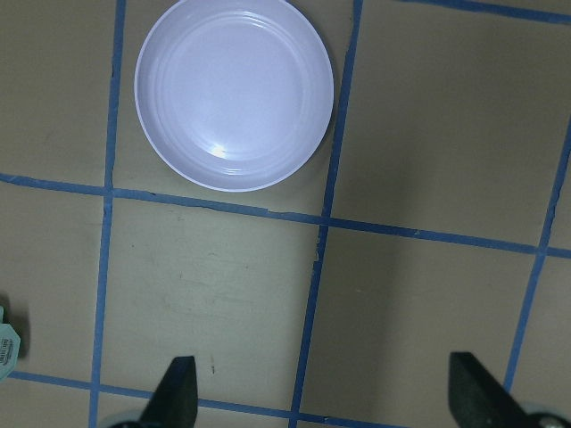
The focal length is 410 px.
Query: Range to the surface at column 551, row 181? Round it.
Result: 45 centimeters.
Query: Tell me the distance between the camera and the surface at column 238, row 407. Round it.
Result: 50 centimeters.
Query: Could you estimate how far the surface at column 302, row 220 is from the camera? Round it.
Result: 46 centimeters.
